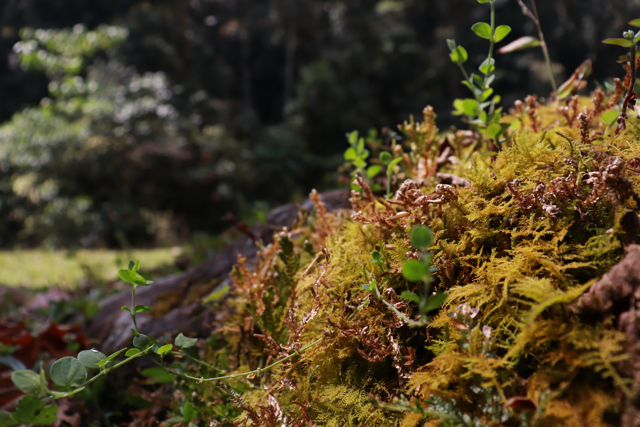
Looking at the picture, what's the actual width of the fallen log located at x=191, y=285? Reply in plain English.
Maybe 111 millimetres.

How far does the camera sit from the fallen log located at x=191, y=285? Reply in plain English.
Looks like 512 millimetres.

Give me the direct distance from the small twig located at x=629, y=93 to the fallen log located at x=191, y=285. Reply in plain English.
It's about 451 millimetres.

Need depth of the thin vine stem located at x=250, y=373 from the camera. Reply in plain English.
Looks like 252 millimetres.

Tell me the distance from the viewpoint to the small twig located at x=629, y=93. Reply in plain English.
About 262 millimetres from the camera.

